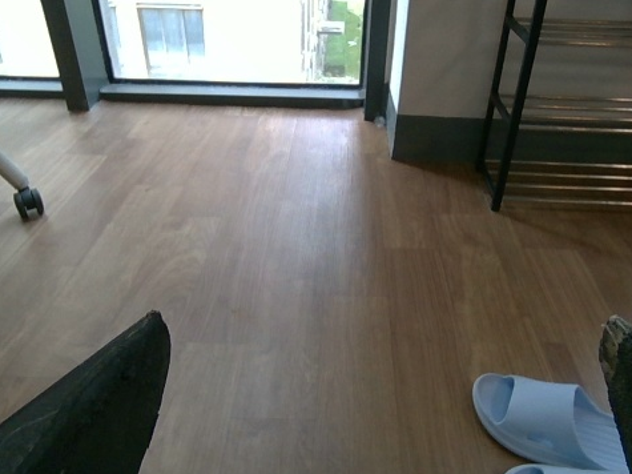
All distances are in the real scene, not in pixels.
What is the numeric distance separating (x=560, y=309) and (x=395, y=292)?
0.839 feet

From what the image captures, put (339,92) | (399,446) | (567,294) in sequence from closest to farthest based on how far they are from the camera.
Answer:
(399,446) → (567,294) → (339,92)

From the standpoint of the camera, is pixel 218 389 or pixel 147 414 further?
pixel 218 389

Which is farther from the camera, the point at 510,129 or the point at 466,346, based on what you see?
the point at 510,129

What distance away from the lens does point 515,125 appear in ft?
3.284

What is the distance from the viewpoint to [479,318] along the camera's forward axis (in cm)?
79.8

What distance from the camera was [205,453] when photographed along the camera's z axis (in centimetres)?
62.6

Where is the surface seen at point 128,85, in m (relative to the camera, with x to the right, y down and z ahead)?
(-0.607, -0.490, 1.715)

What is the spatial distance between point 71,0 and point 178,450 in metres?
1.363

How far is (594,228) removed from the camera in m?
0.999

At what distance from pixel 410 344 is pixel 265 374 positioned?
0.683ft

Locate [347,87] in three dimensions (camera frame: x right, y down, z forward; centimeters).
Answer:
(10.2, -47.5, 166.7)

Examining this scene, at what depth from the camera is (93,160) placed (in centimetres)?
129.1

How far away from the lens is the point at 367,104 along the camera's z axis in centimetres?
146.4

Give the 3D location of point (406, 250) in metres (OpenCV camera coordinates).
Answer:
(0.162, 0.024, 0.946)

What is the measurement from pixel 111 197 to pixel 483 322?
2.608 ft

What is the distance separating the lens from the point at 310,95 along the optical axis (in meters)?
1.622

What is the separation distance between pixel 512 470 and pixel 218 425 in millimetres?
343

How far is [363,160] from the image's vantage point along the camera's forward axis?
4.162 ft

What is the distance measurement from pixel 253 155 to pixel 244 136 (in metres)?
0.132

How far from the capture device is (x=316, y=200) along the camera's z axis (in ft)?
3.637

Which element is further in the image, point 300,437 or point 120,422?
point 300,437

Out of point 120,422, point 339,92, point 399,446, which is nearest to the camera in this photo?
point 120,422
